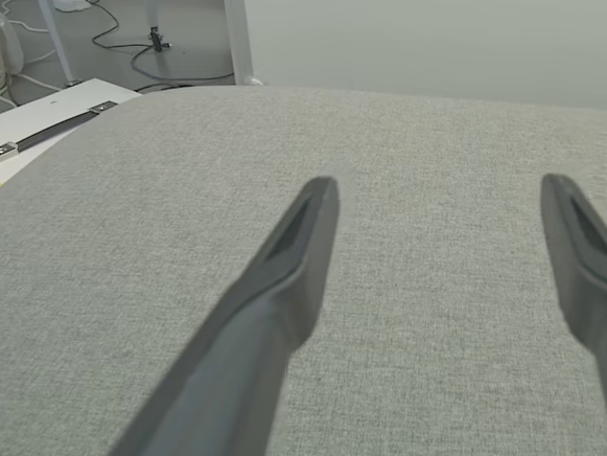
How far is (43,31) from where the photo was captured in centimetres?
147.9

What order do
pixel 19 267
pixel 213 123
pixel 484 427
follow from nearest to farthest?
pixel 484 427
pixel 19 267
pixel 213 123

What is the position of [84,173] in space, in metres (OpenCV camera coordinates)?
(-0.141, -0.038, 0.367)

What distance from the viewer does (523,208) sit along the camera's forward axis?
28.6cm

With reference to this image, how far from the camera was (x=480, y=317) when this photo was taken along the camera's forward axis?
0.234 metres

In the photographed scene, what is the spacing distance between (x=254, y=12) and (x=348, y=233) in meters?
0.472

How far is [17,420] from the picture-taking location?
0.757ft

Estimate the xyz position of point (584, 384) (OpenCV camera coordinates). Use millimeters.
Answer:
(116, 67, 203)

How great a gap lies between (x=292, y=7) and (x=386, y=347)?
524 millimetres

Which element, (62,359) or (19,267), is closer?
(62,359)

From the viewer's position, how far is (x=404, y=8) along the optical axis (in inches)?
22.96

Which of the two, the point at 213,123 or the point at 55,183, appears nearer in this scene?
the point at 55,183

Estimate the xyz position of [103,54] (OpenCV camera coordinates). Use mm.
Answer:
(-493, -436, 1355)

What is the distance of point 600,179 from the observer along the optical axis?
11.84 inches

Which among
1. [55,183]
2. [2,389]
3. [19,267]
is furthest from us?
[55,183]

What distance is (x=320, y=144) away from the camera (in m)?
0.359

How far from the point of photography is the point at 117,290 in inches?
10.86

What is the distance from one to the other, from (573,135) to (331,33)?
0.380 m

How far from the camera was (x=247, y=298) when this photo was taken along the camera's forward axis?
0.277 feet

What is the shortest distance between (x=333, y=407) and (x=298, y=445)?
19 mm

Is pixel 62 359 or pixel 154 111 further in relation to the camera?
pixel 154 111

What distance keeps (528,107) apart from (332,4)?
318mm

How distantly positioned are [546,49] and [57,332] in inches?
21.98
